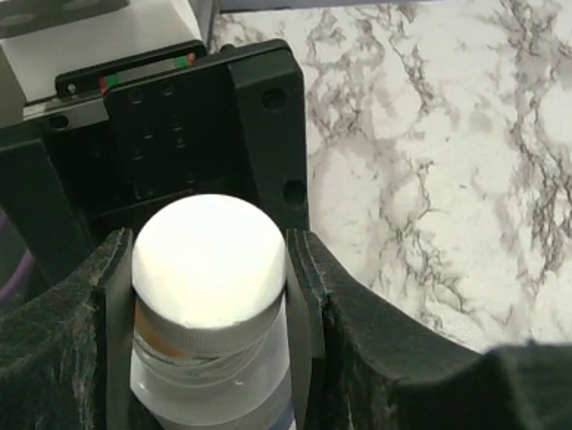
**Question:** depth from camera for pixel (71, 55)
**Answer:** 0.172 m.

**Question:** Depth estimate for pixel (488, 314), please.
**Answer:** 0.447 m.

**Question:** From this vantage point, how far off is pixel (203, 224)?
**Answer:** 0.147 m.

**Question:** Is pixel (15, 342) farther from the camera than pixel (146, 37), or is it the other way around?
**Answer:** Pixel (146, 37).

